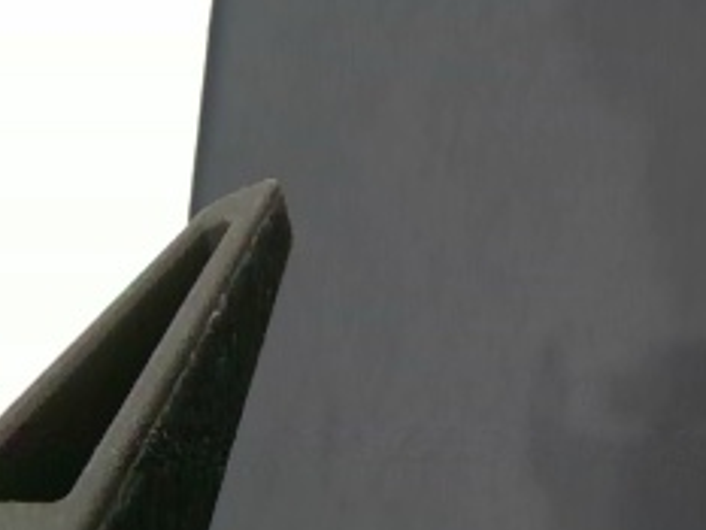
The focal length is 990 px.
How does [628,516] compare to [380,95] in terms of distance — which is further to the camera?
[380,95]

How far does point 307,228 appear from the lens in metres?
0.486

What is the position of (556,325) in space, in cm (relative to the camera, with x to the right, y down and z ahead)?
(9.3, 2.8, 44.2)

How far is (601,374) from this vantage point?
1.424 ft

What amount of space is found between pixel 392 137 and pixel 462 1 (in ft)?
0.238

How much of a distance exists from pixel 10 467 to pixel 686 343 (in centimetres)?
37.6

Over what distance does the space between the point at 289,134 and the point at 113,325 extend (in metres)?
0.396

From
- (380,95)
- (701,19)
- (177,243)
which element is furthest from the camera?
(380,95)

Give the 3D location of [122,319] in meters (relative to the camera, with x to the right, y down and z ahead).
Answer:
(-0.021, 0.005, 0.102)

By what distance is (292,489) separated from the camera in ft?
1.585

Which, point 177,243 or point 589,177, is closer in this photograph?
point 177,243

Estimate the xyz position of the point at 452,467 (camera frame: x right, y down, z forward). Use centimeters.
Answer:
(4.7, 9.3, 45.6)

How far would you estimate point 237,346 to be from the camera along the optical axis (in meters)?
0.112

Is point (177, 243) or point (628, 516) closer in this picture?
point (177, 243)

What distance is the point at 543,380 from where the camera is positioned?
0.443 metres

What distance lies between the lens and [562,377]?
17.34 inches

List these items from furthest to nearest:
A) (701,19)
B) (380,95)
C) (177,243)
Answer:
(380,95)
(701,19)
(177,243)

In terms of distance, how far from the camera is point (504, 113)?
45.4 centimetres

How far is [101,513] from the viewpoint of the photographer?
8.2 centimetres

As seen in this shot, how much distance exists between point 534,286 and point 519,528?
0.111 meters

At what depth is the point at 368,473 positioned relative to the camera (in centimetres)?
47.0

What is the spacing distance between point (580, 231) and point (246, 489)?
20.0 cm

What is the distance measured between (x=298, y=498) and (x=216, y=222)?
15.03 inches
